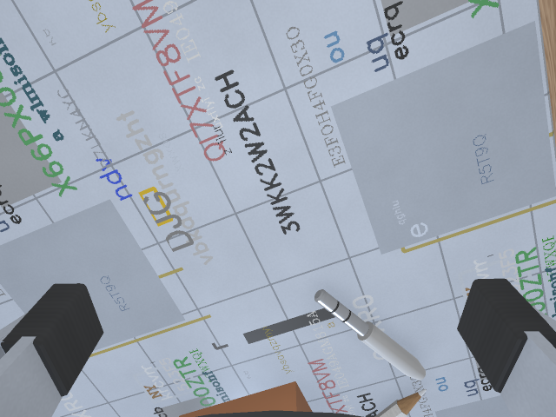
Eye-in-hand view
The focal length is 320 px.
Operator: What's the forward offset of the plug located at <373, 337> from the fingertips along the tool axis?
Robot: 3.4 centimetres
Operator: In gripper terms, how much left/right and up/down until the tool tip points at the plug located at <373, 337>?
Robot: right 4.3 centimetres / down 5.2 centimetres
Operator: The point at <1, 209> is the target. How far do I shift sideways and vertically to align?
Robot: left 11.9 centimetres / up 0.2 centimetres
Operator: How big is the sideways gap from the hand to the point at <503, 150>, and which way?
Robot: right 8.6 centimetres
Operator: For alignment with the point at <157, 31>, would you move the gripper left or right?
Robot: left
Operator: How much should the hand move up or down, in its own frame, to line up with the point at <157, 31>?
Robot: up 6.9 centimetres
